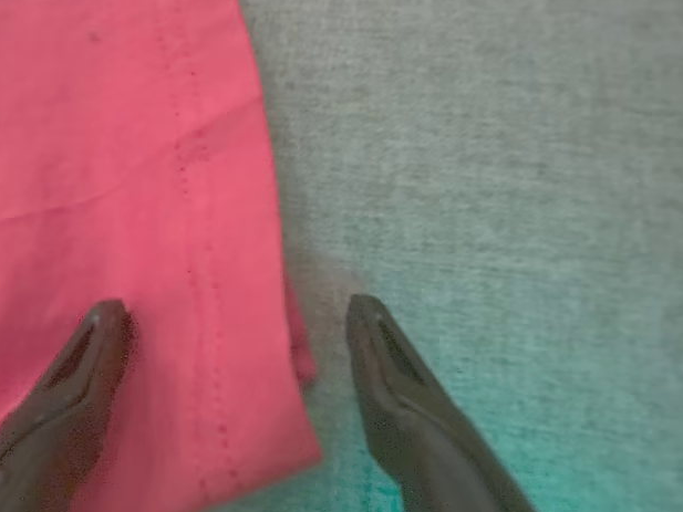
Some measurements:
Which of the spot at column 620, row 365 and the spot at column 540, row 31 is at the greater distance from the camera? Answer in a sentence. The spot at column 540, row 31 sits farther back.
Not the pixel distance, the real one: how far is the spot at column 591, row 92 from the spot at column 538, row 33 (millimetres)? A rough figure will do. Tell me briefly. Around 17 mm, point to point.
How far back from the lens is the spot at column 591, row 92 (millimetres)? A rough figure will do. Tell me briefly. Roughly 120 mm from the viewpoint.
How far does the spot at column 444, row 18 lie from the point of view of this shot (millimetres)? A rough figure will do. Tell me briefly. About 125 mm from the camera.
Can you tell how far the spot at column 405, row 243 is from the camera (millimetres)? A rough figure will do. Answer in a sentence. It's roughly 108 mm from the lens.
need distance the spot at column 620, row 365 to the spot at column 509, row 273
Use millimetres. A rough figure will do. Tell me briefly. roughly 23 mm
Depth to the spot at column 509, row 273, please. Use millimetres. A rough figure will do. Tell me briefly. 107 mm.
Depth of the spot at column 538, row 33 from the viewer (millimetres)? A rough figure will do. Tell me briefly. 124 mm from the camera.
